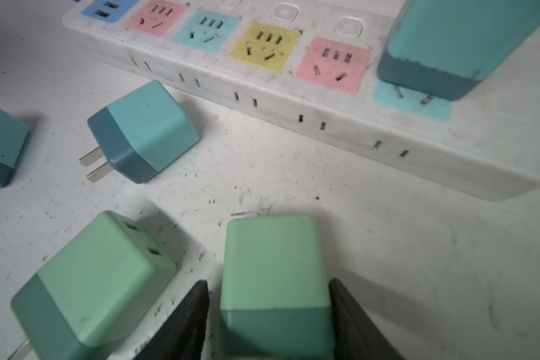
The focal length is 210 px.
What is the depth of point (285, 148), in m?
0.131
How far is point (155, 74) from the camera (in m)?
0.151
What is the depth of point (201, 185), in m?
0.125
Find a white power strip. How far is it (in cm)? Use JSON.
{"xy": [489, 153], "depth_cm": 9.0}
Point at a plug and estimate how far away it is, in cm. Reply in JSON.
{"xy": [143, 130], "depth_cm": 11.2}
